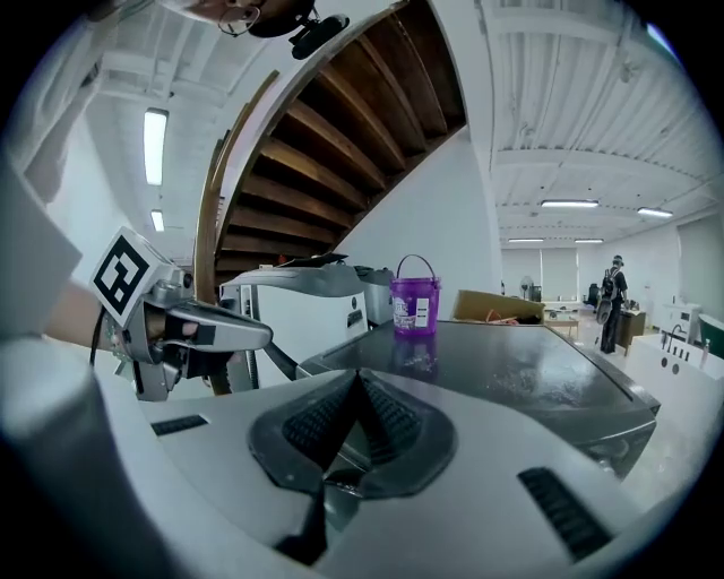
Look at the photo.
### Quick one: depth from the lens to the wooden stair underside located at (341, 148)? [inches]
39.0 inches

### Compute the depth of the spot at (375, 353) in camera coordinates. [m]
0.371 meters

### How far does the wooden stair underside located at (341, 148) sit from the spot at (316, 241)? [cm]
100.5 centimeters

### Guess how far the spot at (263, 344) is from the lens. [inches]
6.5 inches

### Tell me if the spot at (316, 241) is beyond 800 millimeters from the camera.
Yes

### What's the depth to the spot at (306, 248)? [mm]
1876 millimeters

